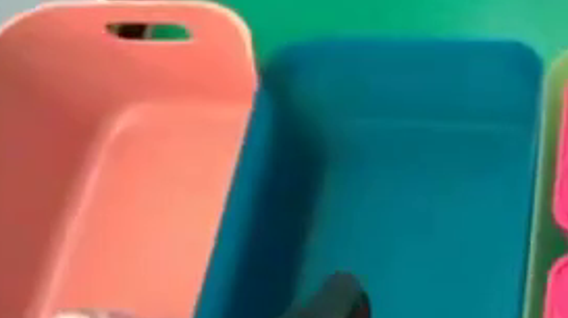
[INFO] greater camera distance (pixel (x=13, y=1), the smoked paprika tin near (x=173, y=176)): not in view
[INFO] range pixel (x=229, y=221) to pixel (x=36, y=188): 140 millimeters
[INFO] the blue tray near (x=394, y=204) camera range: 334 millimeters
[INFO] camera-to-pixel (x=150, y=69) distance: 391 millimeters
